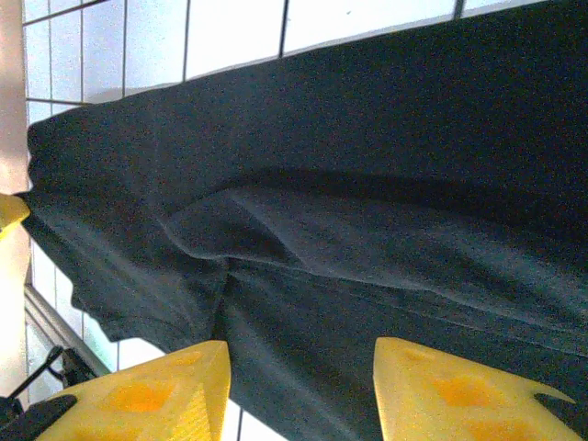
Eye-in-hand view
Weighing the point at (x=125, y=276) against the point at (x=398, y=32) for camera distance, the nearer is the point at (x=398, y=32).
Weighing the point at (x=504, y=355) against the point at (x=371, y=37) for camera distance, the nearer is the point at (x=504, y=355).
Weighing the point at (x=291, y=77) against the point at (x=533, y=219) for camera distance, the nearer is the point at (x=533, y=219).
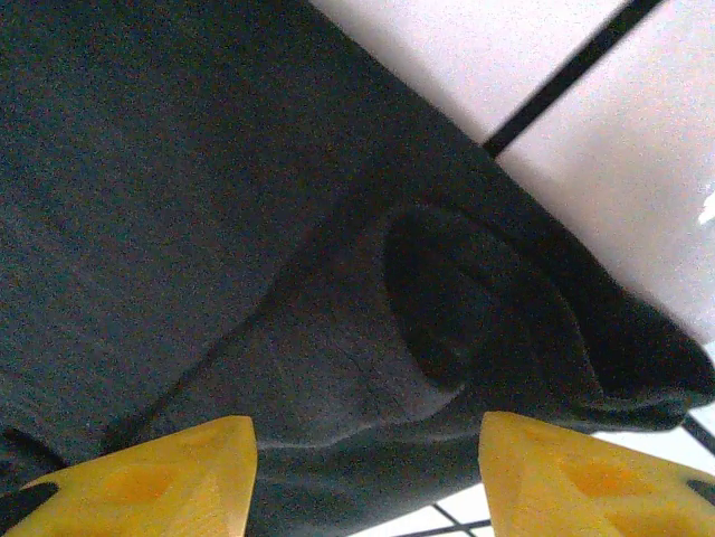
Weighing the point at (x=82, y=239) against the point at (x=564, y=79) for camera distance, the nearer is the point at (x=564, y=79).
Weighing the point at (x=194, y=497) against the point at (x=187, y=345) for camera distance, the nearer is the point at (x=194, y=497).
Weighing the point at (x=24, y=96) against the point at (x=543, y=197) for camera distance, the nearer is the point at (x=543, y=197).
